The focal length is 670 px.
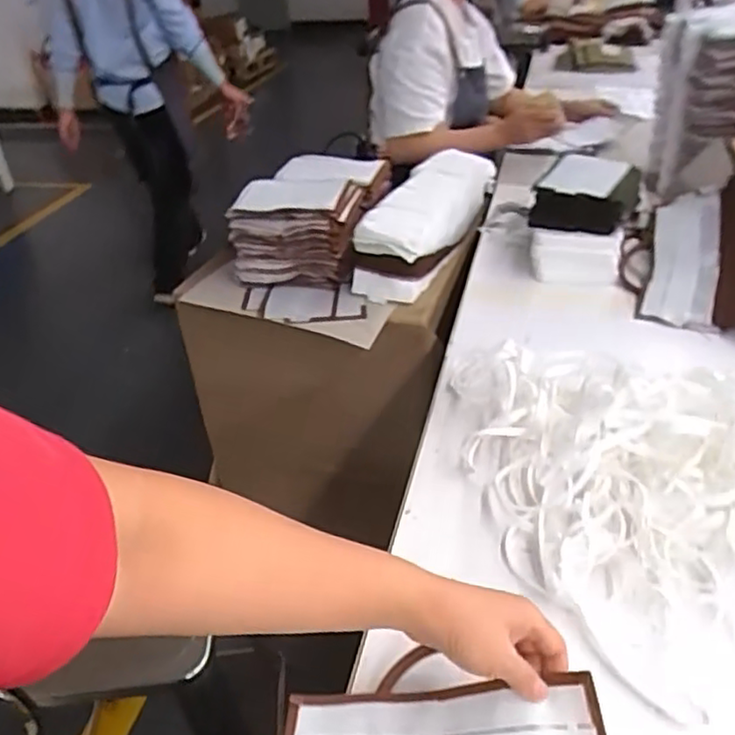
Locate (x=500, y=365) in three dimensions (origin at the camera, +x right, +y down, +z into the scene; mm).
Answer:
(159, -1, 804)

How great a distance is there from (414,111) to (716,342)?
3.462ft

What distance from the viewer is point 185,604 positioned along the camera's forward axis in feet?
1.129

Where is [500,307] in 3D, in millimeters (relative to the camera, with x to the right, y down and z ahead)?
(212, -95, 1077)

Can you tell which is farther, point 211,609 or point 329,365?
point 329,365

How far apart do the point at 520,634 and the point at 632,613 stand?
20.0 cm

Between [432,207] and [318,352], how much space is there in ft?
1.021

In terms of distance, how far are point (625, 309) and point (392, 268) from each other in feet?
1.226

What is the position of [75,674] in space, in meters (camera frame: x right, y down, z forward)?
(-0.367, 0.385, 0.814)

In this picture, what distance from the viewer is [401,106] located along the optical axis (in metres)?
1.744

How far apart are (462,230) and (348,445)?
0.448 meters

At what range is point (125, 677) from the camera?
0.834 metres

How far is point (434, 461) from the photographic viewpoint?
759 mm

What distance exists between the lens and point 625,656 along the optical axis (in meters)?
0.546

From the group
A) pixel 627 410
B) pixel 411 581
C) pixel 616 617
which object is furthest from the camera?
pixel 627 410

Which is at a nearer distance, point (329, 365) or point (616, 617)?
point (616, 617)

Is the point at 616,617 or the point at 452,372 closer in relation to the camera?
the point at 616,617

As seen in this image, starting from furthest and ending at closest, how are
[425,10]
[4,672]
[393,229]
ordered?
[425,10] → [393,229] → [4,672]

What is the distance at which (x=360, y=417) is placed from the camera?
118.6 centimetres

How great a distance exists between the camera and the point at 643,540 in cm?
59.1

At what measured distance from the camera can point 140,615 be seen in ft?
1.103

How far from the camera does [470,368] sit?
835mm

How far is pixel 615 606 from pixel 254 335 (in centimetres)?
78.6
